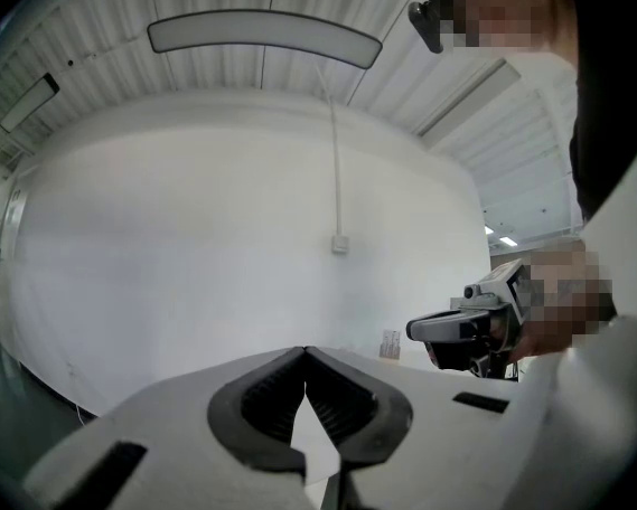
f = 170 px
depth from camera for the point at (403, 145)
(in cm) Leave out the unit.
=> 130.3
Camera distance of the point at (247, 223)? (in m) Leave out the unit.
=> 0.797
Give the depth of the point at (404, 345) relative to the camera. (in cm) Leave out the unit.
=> 92.8
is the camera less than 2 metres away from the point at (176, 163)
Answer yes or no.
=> Yes
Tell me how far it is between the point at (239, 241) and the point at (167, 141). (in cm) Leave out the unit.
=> 86.8
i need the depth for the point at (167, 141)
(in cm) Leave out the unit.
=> 71.4
